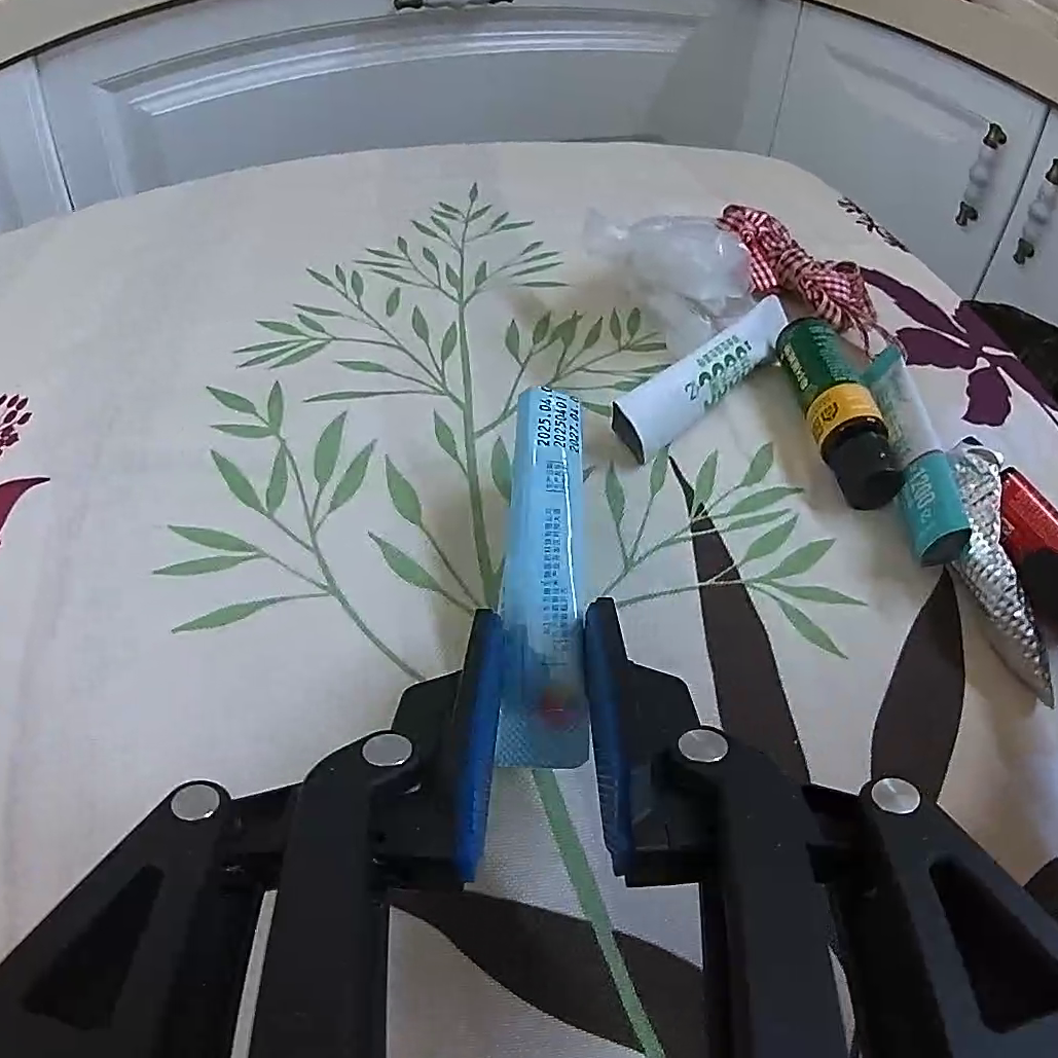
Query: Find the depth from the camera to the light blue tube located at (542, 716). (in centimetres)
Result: 11.4 cm
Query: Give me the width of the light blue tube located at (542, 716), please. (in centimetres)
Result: 1.6 cm
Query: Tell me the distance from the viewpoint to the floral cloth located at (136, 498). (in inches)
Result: 6.3 in
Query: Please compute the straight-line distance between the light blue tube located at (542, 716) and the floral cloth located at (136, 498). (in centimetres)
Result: 13.4 cm
